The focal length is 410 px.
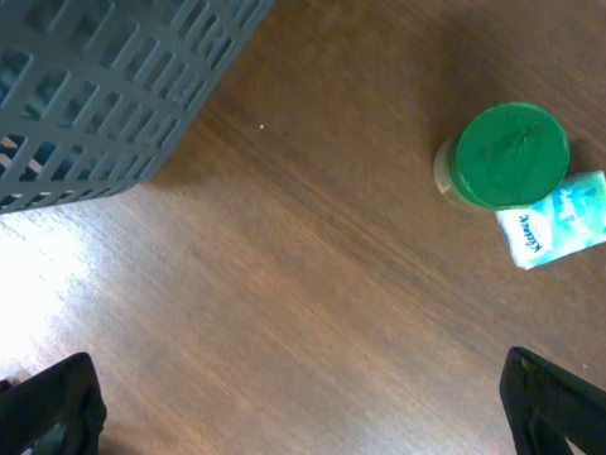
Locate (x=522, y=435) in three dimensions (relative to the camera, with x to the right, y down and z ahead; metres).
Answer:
(0.047, 0.044, 0.086)

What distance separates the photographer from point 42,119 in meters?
0.18

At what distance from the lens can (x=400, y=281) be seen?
34.8 cm

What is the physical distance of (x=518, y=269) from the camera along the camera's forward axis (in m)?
0.33

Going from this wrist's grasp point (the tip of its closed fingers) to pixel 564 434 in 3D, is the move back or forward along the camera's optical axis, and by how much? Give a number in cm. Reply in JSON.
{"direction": "back", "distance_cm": 2.1}

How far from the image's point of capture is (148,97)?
255mm

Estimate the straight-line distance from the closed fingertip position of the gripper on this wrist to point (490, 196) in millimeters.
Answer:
206

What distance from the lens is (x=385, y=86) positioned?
345mm

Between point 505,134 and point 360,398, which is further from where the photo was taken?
point 360,398

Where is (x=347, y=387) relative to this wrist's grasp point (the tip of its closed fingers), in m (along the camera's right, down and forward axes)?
(0.040, 0.106, 0.263)

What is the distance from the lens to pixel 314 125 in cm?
35.5

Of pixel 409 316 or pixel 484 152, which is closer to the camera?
pixel 484 152

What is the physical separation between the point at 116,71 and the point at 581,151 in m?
0.34

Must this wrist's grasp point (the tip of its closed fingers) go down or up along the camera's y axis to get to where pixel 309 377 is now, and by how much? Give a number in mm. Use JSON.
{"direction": "down", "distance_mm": 99}

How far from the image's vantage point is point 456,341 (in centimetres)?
34.3

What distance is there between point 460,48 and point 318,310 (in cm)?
24.9

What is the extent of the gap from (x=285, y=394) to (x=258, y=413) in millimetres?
32

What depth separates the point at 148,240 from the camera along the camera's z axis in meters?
0.38

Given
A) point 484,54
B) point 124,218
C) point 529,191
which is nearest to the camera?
point 529,191

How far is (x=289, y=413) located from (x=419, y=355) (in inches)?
5.01

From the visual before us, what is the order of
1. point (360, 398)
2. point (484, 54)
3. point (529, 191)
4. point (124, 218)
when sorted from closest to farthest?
1. point (529, 191)
2. point (484, 54)
3. point (360, 398)
4. point (124, 218)

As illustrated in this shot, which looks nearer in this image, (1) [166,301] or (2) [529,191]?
(2) [529,191]

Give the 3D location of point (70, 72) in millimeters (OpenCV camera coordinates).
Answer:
(-103, -69, 180)

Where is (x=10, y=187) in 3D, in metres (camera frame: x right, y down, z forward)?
(-0.146, -0.020, 0.202)

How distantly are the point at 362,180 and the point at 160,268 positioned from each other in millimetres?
202

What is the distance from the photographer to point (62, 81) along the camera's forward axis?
184mm

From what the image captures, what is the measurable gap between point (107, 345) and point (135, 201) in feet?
0.47
